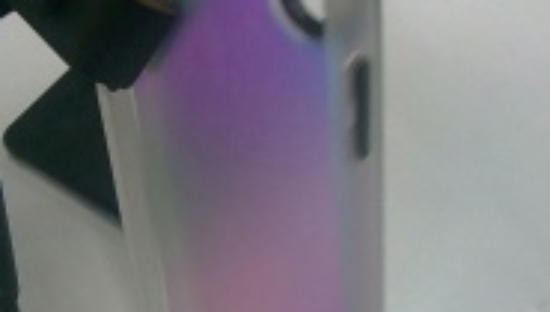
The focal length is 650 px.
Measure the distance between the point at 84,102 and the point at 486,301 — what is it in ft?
0.826

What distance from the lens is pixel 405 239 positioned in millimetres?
278

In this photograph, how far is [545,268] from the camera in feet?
0.828

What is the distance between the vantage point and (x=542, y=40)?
0.331 metres

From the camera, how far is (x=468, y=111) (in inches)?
12.33

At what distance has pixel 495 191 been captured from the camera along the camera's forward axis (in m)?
0.281

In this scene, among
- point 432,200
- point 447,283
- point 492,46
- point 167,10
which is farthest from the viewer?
point 492,46

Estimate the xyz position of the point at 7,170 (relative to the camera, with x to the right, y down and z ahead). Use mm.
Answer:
(-155, 9, 377)

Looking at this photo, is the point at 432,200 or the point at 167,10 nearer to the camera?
the point at 167,10

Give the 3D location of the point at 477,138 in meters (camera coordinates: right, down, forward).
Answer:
(0.095, -0.008, 0.302)

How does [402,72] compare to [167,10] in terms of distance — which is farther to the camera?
[402,72]

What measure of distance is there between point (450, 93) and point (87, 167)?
0.194 m

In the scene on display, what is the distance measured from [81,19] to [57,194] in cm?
24.6

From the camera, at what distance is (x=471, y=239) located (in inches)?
10.60

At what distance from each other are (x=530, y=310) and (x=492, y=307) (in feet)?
0.046

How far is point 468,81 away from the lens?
326 millimetres

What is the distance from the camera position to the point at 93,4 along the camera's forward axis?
0.405 feet

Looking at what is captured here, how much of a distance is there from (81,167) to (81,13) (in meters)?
0.239

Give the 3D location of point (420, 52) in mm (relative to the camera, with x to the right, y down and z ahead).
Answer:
(79, -56, 349)

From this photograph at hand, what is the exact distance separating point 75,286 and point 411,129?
179 millimetres

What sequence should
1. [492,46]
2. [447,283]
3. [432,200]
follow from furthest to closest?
[492,46]
[432,200]
[447,283]

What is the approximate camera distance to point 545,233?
0.262 m

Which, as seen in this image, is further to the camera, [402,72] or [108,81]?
[402,72]
